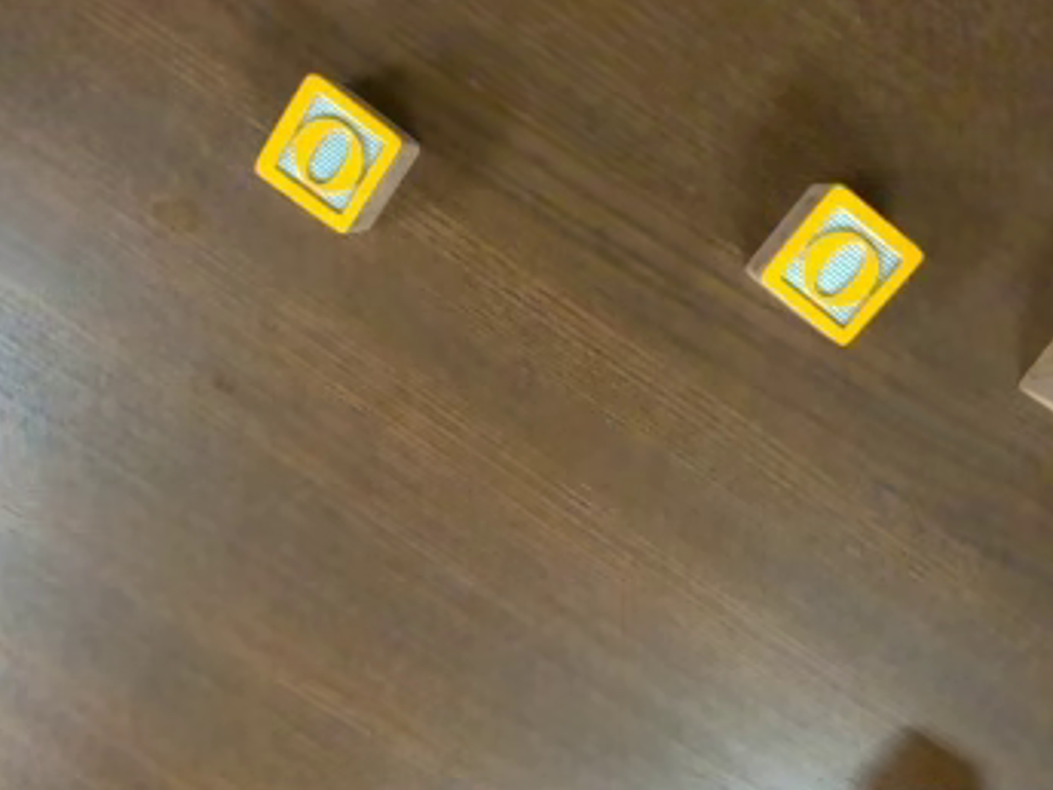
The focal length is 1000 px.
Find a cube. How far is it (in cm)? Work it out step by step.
Pixel: (335, 157)
Edges: (278, 120), (390, 194)
Apparent span = sqrt((390 - 278)**2 + (194 - 120)**2) = 134 px
True span ~ 3.5 cm
Depth = focal length * true span / apparent span = 1000 * 3.5 / 134 = 26.1 cm
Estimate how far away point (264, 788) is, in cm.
36.9
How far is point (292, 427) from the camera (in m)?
0.323
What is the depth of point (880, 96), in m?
0.270
